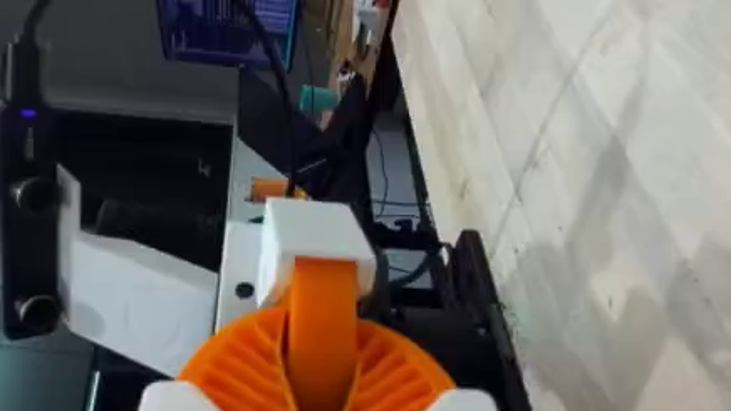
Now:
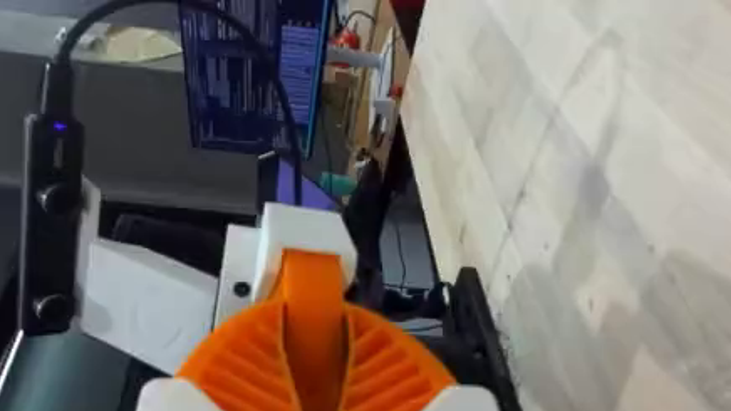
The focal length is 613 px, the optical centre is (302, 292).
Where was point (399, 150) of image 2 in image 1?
[387, 67]
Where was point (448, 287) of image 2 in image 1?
[447, 248]
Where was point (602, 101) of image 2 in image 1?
[633, 78]
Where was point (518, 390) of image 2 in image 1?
[524, 370]
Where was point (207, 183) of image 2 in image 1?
[179, 90]
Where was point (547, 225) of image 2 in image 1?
[561, 203]
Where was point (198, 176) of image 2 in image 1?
[170, 83]
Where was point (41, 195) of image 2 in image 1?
[14, 190]
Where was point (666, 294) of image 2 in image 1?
[694, 310]
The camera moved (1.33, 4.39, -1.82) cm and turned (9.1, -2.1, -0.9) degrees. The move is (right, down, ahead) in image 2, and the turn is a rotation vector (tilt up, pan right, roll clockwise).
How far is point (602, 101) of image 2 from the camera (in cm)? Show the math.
Same point in image 1: (633, 78)
Lens distortion: small
Corrected for the turn = (633, 78) rotated by (-9.1, 2.1, 0.9) degrees = (651, 184)
Parallax in y = 184 - 101 = 83 px
Pixels from centre = 184 - 292 = -108 px
Depth = (focal length * move down - pixels from centre * move ahead) / parallax = (613 * 4.39 - (-108) * (-1.82)) / 83 = (2691.07 - 196.56) / 83 = 2494.51 / 83 = 30.1 cm
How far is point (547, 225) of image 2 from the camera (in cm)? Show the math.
Same point in image 1: (561, 203)
Lens distortion: small
Corrected for the turn = (561, 203) rotated by (-9.1, 2.1, 0.9) degrees = (586, 305)
Parallax in y = 305 - 225 = 80 px
Pixels from centre = 305 - 292 = 13 px
Depth = (focal length * move down - pixels from centre * move ahead) / parallax = (613 * 4.39 - 13 * (-1.82)) / 80 = (2691.07 - (-23.66)) / 80 = 2714.73 / 80 = 33.9 cm
